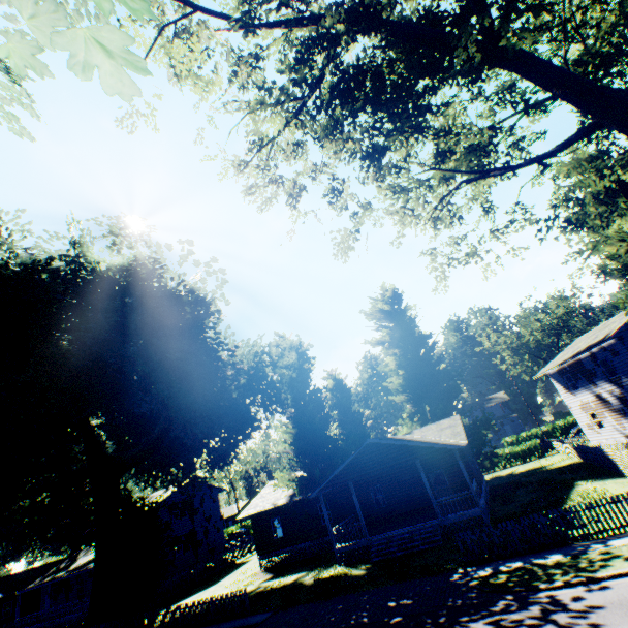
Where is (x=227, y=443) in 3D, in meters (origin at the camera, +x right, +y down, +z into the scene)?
(-7.75, 11.63, 29.69)

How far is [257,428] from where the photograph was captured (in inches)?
1295

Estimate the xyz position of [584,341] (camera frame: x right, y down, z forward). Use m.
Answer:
(24.63, 2.53, 29.91)

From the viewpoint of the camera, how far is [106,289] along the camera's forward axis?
23.6 meters

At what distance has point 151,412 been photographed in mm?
29798

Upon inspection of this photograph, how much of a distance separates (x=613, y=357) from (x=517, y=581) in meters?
21.6

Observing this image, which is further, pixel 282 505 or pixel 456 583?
pixel 282 505

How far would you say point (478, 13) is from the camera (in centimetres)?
521

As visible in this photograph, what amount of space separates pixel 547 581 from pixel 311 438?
22.2 metres

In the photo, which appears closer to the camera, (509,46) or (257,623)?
(509,46)

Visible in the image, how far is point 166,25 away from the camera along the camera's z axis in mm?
6752

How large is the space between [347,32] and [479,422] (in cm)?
3901

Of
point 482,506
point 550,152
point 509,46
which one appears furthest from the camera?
point 482,506

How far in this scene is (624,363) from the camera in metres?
24.3

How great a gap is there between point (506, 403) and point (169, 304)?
7440 cm

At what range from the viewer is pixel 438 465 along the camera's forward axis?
1003 inches

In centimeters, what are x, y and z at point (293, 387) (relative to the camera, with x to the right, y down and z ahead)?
(-204, 737, 3292)

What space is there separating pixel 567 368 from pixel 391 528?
71.9ft

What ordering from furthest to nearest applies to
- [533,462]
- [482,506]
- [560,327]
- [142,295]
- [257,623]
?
[560,327], [533,462], [142,295], [482,506], [257,623]

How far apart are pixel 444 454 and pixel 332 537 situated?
1029 cm

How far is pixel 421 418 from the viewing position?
3642cm

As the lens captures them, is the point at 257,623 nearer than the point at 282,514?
Yes

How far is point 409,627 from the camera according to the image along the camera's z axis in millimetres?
11222
